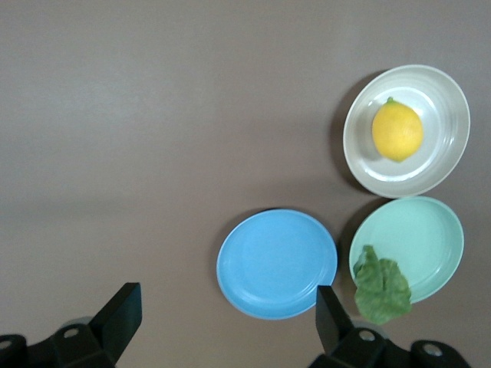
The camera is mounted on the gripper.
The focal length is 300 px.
Which one's nearer, the blue plate at column 275, row 258 or the lemon?
Answer: Out of the blue plate at column 275, row 258 and the lemon, closest to the camera is the lemon.
Set the gripper width for the lemon: how wide is it (inches)?
Answer: The real width of the lemon is roughly 2.8 in.
